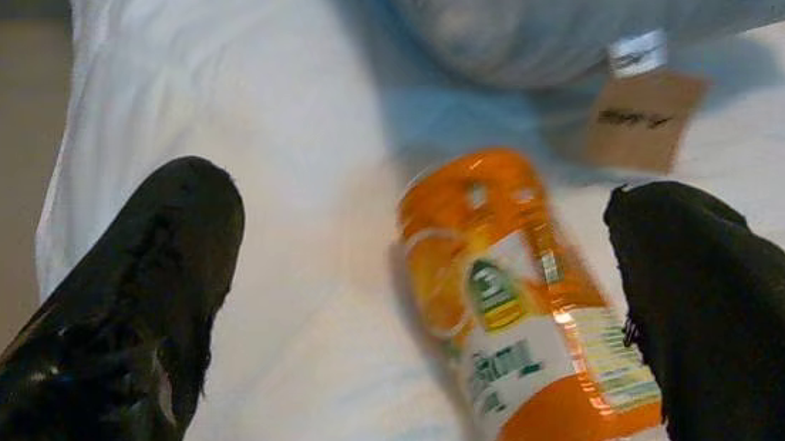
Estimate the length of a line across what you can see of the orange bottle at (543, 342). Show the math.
True size ≈ 5.3 cm
Endpoints: (458, 384), (612, 310)
Apparent size = √((612 - 458)² + (384 - 310)²) = 171 px
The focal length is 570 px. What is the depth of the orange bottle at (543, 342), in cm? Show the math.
Depth = focal length × true size / apparent size = 570 × 5.3 / 171 = 17.7 cm
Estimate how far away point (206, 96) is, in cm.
28.5
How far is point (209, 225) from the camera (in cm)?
8.6
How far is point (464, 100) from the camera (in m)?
0.29
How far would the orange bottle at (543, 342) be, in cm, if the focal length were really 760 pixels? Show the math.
Depth = focal length × true size / apparent size = 760 × 5.3 / 171 = 23.6 cm
